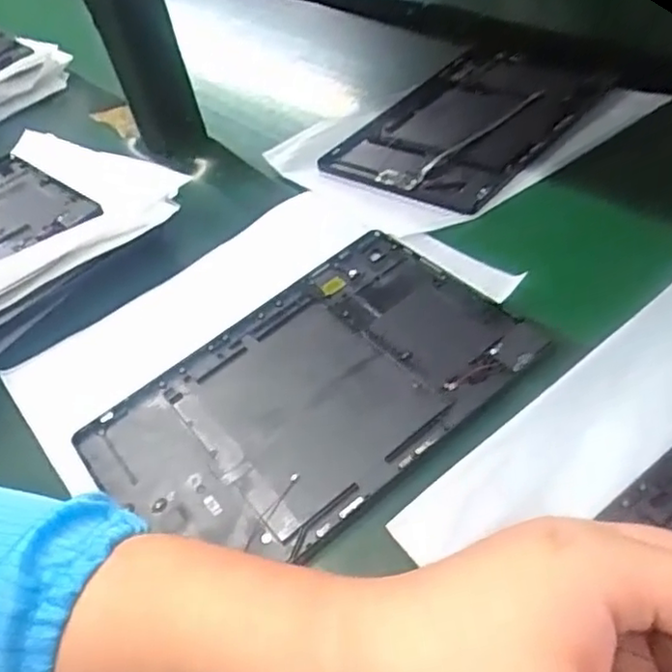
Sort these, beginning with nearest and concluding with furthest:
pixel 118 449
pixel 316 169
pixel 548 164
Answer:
pixel 118 449 → pixel 548 164 → pixel 316 169

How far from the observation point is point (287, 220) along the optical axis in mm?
519

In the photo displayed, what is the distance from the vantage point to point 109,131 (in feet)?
2.238

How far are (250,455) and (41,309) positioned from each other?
20.5cm

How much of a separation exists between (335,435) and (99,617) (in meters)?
0.151

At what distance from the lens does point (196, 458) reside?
0.362m

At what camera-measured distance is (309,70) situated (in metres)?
0.805

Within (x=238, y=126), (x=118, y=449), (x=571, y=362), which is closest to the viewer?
(x=571, y=362)

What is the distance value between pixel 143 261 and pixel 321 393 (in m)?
0.191

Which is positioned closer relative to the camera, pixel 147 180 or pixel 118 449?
pixel 118 449

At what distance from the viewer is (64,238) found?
1.525 feet

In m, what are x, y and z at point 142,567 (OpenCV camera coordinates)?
(-0.074, 0.088, 0.256)

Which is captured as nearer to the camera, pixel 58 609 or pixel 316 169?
pixel 58 609

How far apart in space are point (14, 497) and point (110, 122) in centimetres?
49.5

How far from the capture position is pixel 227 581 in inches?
9.75

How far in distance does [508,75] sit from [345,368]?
0.402m

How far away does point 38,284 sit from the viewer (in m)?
0.457

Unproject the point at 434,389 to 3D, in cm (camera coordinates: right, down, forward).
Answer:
(5.3, 2.9, 36.7)

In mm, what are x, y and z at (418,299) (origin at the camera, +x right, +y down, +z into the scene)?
(51, -22, 417)

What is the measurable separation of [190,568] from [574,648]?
138mm

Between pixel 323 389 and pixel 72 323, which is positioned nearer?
pixel 323 389

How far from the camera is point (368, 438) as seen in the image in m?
0.351

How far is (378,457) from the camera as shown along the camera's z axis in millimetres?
342
